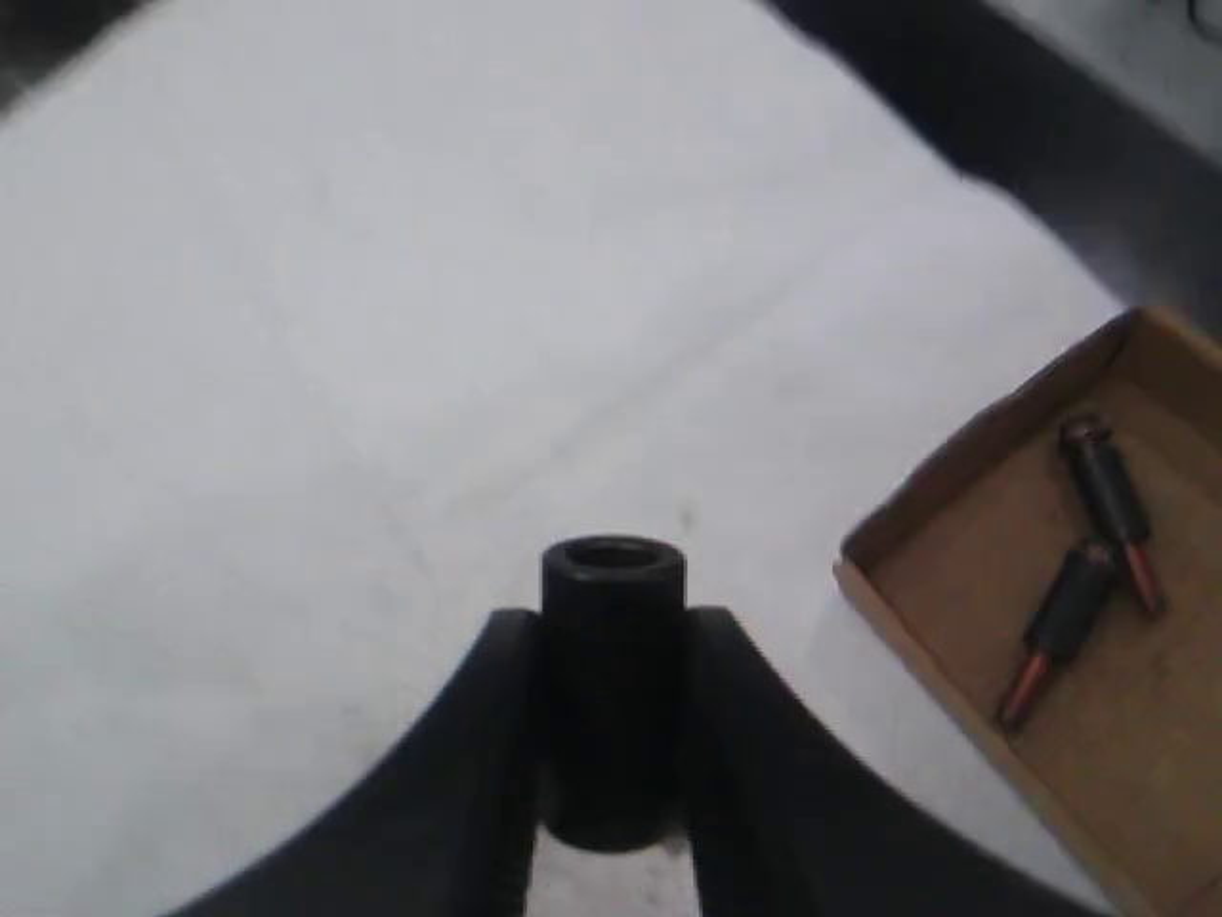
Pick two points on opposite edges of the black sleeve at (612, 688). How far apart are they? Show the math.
Actual size: about 3.7 cm
Edges: (612, 535), (612, 851)
Size in the image = 851 - 535 = 316 px
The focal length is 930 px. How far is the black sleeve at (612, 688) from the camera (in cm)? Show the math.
Distance = focal length * actual size / size in the image = 930 * 3.7 / 316 = 10.9 cm
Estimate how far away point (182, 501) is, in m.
0.448
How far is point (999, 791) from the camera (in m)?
0.333
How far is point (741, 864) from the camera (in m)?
0.081
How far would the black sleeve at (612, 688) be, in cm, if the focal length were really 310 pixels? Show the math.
Distance = focal length * actual size / size in the image = 310 * 3.7 / 316 = 3.6 cm
